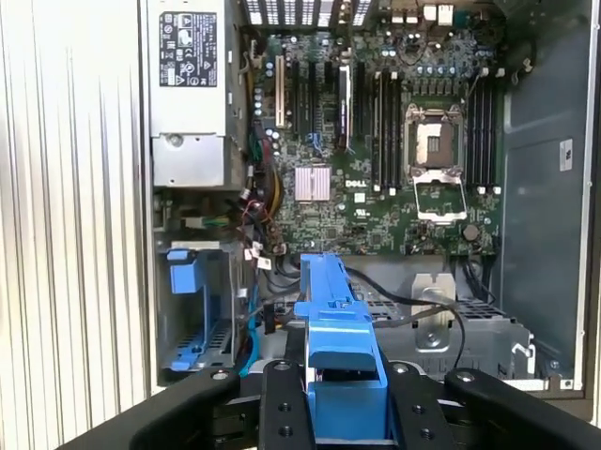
Can you tell me whether the blue bracket near (x=338, y=348) or the motherboard near (x=376, y=159) is closer to the camera? the blue bracket
The point at (x=211, y=67) or the point at (x=312, y=49), farther from camera? the point at (x=312, y=49)
Give me the depth of the point at (x=186, y=262). about 35.0cm
Depth reading at the point at (x=209, y=105)? about 33.2cm
From the camera's viewpoint, is the point at (x=424, y=32) closer in than the point at (x=539, y=374)? nope
Estimate how far from the lens the point at (x=423, y=266) is. about 51.1cm
